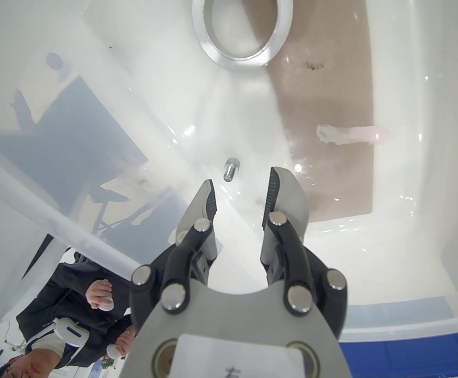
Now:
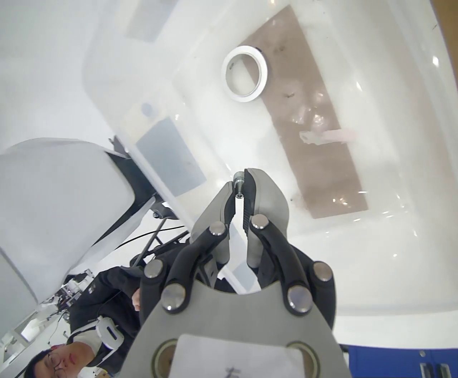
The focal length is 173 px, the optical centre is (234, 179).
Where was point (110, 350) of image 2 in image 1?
[77, 347]
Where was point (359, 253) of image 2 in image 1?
[347, 248]
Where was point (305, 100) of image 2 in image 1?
[336, 78]
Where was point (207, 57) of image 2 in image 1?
out of view
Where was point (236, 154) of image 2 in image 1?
[216, 151]
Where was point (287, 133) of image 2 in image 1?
[298, 125]
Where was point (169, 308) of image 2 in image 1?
on the gripper
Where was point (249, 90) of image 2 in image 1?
[247, 47]
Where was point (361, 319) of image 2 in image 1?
hidden
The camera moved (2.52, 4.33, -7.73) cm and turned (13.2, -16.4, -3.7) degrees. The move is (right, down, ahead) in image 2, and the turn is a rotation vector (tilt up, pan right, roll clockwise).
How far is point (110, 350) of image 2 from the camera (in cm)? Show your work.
In image 1: (77, 347)
Lens distortion: too large to triangulate
Depth ~ 71.9 cm
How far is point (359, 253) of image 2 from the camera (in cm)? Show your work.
In image 1: (347, 248)
Lens distortion: small
With the camera's turn undone = (347, 248) rotated by (-13.2, 16.4, 3.7) degrees = (459, 347)
Disparity in x = 459 - 359 = 100 px
Pixels from centre = 459 - 234 = 225 px
Depth = (focal length * move right - pixels from centre * move ahead) / disparity = (173 * 2.52 - 225 * (-7.73)) / 100 = (435.96 - (-1739.25)) / 100 = 2175.21 / 100 = 21.8 cm
